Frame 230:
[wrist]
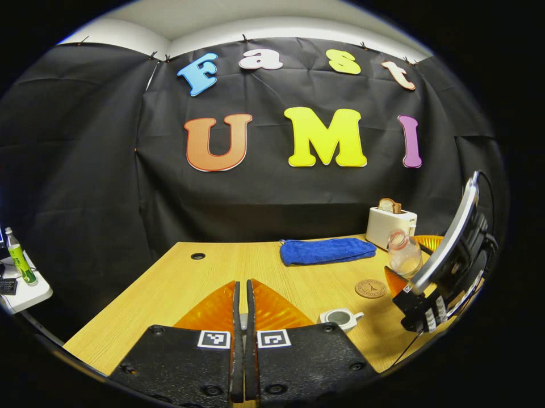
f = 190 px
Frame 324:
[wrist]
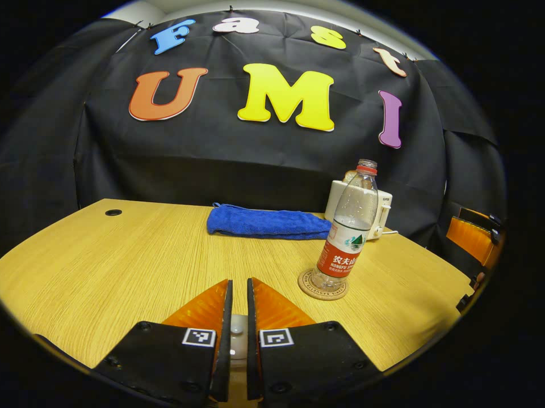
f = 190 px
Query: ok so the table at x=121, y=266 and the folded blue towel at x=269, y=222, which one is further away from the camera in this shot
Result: the folded blue towel
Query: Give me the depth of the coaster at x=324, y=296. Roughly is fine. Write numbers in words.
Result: two hundred twenty-nine millimetres
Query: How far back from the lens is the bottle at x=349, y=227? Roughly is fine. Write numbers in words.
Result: two hundred seventeen millimetres
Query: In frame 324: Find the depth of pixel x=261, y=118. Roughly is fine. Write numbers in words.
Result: five hundred forty-one millimetres
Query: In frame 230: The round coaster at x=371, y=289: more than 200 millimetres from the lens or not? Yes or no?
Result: yes
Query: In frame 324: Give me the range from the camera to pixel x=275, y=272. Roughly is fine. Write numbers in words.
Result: two hundred eighty-five millimetres
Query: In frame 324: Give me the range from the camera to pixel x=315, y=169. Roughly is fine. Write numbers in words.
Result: six hundred seven millimetres
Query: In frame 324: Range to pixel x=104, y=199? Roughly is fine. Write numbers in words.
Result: four hundred seventy-one millimetres
